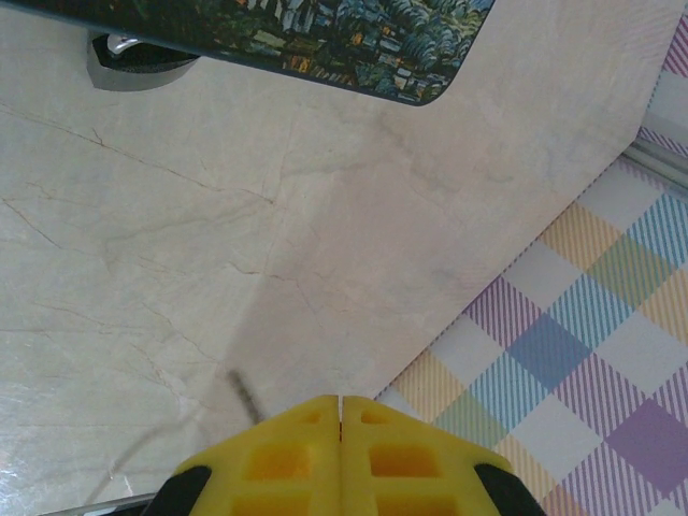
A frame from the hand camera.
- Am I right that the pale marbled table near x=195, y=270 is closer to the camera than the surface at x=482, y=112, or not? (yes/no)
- Yes.
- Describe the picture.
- Yellow gripper fingers point over a pale marbled surface, with a dark rounded-corner object bearing a painting-like picture at the top and a colourful checked pattern on the right.
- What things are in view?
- Yellow gripper fingers, marbled surface, dark picture-covered object, checked patterned surface
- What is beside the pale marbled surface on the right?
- A colourful checked and striped pattern
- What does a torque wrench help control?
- How tightly a bolt is fastened
